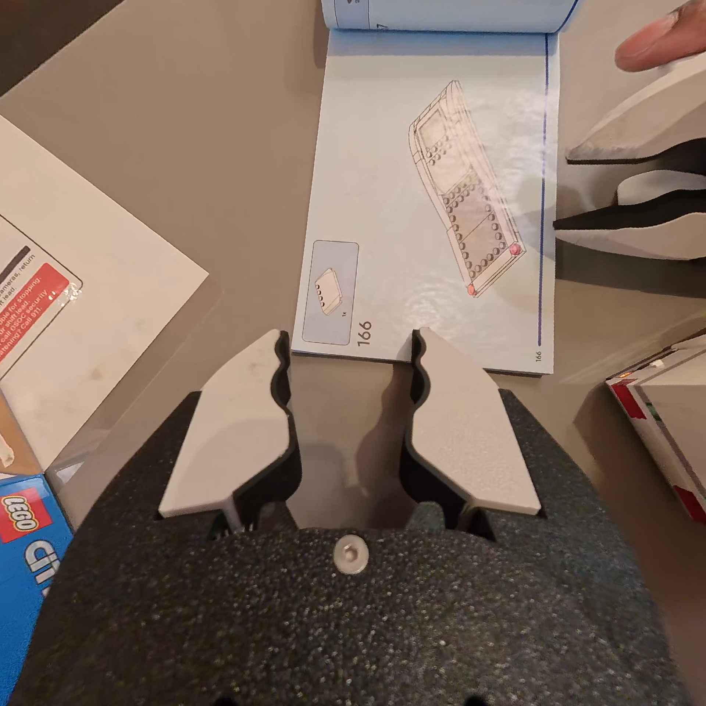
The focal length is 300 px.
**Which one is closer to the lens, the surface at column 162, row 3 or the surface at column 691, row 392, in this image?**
surface at column 691, row 392

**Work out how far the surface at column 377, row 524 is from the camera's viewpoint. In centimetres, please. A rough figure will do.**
14

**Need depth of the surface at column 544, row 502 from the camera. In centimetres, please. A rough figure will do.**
6

